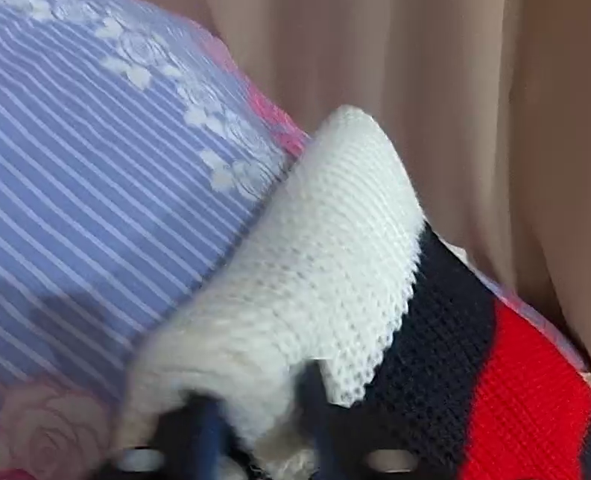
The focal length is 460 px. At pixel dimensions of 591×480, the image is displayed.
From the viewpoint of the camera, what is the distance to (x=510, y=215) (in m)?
0.342

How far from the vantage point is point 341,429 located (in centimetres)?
9.3

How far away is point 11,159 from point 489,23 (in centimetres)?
27.4

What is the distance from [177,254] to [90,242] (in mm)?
31

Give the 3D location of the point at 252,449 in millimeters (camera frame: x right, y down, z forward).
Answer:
(-11, 54, 112)

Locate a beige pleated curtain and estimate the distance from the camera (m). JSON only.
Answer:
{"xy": [564, 68], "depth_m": 0.246}

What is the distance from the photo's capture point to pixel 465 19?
10.10 inches

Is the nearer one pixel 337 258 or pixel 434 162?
pixel 337 258

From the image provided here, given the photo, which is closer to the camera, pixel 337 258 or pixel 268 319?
pixel 268 319

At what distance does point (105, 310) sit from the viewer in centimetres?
12.9

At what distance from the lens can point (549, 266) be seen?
0.336 meters

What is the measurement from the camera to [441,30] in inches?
10.54

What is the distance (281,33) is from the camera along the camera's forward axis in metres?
0.326

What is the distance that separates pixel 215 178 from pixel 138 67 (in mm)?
69

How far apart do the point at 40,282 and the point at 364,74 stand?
0.871 ft

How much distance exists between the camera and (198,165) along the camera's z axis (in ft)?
0.609

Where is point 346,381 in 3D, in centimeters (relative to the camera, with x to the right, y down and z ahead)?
(1.6, 4.2, 13.4)

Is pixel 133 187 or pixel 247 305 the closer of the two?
pixel 247 305
